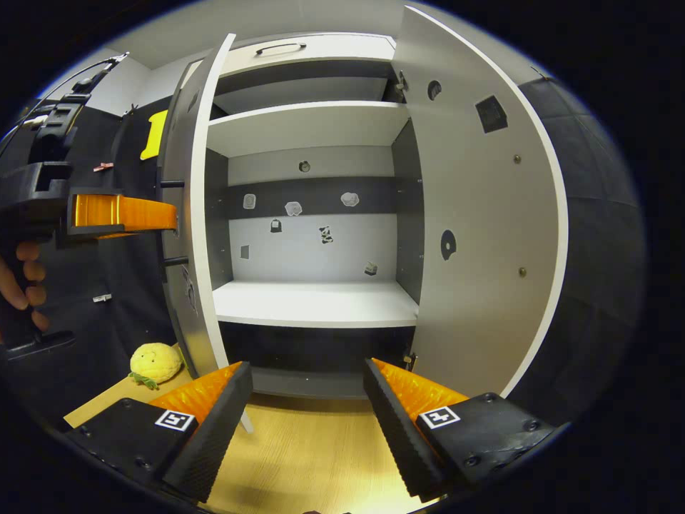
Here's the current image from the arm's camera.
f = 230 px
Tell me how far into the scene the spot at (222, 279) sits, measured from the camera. 0.589 metres
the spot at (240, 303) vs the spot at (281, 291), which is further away The spot at (281, 291)
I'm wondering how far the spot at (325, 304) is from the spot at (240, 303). 0.182 metres
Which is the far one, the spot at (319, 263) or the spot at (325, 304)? The spot at (319, 263)
